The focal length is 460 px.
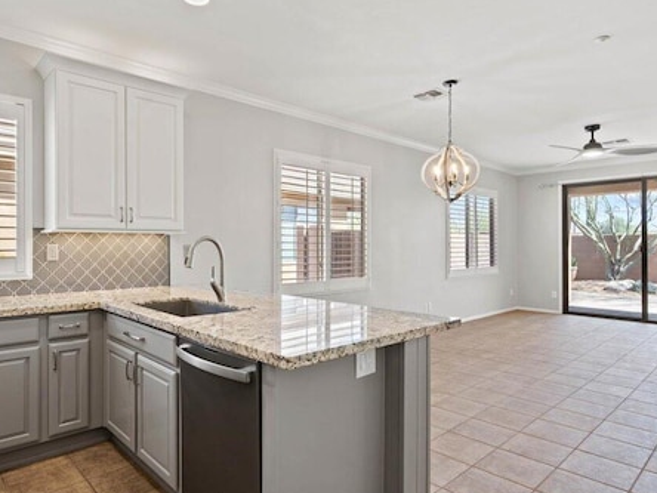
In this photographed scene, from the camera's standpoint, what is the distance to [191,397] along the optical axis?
1.96 meters

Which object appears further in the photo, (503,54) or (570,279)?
(570,279)

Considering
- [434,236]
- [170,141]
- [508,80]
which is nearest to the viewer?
[170,141]

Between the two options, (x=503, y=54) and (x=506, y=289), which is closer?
(x=503, y=54)

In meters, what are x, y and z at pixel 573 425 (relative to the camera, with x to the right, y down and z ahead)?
(1.71, 1.26, 3.29)

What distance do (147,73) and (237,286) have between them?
192cm

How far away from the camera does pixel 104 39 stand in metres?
3.07

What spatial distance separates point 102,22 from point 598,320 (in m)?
7.84

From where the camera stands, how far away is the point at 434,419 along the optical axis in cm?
339

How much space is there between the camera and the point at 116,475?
246 cm

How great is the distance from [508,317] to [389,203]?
3447mm

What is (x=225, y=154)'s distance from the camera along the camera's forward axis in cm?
408

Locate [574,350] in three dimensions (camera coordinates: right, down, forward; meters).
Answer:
(2.90, 1.22, 5.55)

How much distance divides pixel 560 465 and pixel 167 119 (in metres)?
3.39

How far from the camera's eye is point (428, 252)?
6.52m

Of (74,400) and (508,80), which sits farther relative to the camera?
(508,80)

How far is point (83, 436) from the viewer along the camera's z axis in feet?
9.11

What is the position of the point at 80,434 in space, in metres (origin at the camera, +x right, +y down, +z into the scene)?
(-1.54, 1.16, 2.76)

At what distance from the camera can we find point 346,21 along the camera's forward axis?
2911mm

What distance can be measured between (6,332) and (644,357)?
5.97 metres

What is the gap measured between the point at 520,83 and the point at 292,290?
281 cm

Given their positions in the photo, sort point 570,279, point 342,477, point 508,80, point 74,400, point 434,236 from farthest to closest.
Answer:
point 570,279 → point 434,236 → point 508,80 → point 74,400 → point 342,477

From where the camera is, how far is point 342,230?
5218 millimetres
